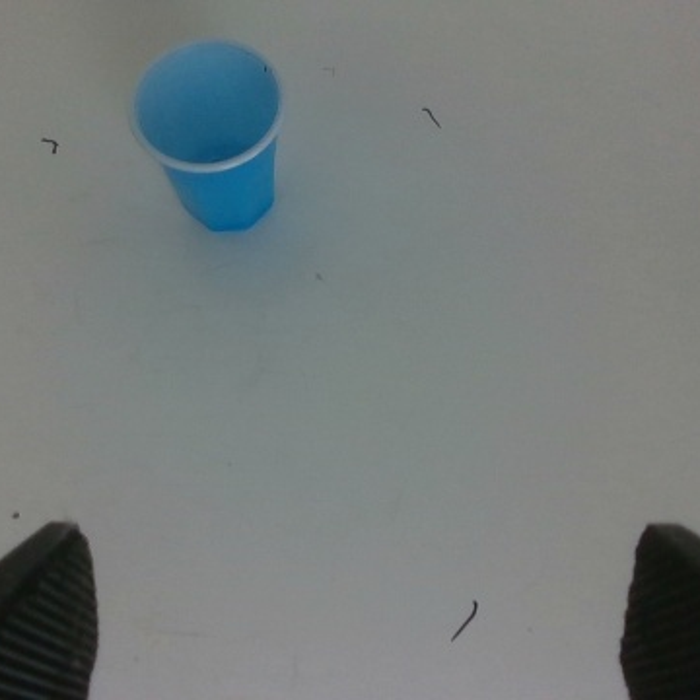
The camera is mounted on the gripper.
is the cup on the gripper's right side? Nope
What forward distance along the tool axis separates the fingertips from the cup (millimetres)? Roughly 364 mm
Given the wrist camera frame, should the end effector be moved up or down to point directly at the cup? Up
